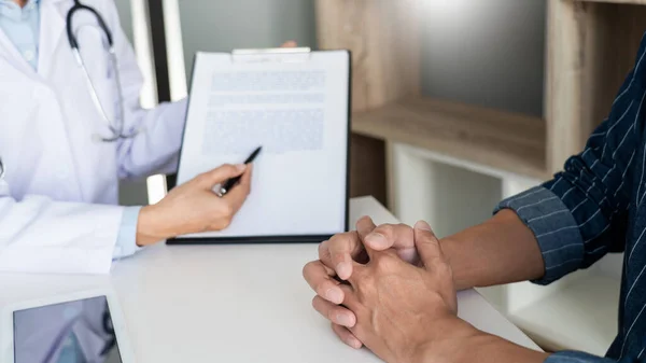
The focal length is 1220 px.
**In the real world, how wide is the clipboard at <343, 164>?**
24.7 cm

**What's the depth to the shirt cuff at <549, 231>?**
164.0 cm

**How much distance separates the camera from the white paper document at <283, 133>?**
177.8 cm

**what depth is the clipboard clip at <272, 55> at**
182.0 cm

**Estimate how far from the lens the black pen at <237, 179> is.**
175.6 cm

